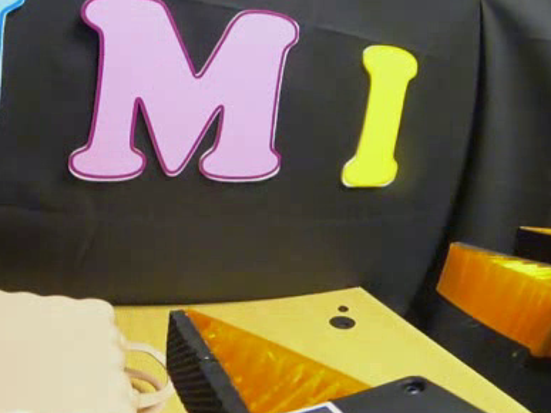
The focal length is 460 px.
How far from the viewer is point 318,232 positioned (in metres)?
0.92

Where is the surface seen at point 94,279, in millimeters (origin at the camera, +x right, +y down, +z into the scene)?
(-299, 151, 751)

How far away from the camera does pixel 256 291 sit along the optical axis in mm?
925

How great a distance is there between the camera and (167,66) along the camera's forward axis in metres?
0.63

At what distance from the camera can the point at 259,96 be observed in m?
0.72

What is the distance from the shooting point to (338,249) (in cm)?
97.1

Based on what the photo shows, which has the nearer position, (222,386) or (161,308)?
(222,386)

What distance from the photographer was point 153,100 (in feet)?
2.11

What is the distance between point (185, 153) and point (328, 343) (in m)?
0.51

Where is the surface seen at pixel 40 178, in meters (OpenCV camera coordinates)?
(-0.342, -0.040, 0.615)

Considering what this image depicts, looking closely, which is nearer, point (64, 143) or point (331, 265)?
point (64, 143)

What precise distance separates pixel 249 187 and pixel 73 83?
0.36 meters

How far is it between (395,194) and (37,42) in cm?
77.4

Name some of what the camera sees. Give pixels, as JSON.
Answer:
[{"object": "suitcase", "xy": [37, 398]}]

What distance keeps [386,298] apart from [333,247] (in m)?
0.30

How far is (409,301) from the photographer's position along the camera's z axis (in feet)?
3.93

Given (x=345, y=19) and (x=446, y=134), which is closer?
(x=345, y=19)

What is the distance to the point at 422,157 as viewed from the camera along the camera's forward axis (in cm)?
98.2
